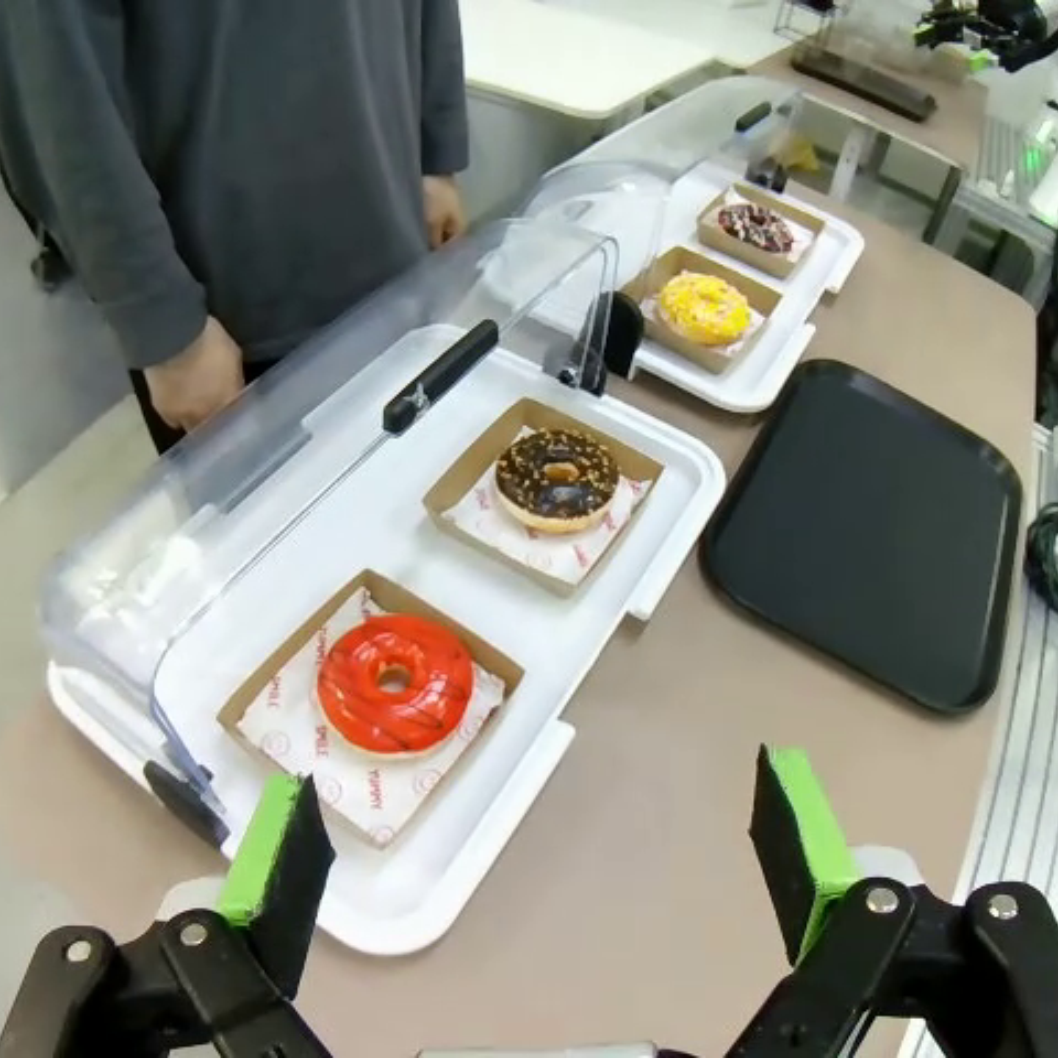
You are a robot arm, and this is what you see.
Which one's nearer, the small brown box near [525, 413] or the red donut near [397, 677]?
red donut
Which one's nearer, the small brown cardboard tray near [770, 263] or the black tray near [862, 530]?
black tray
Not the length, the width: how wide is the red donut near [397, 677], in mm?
93
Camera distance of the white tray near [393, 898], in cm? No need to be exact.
42
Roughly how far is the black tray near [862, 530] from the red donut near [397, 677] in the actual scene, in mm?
405
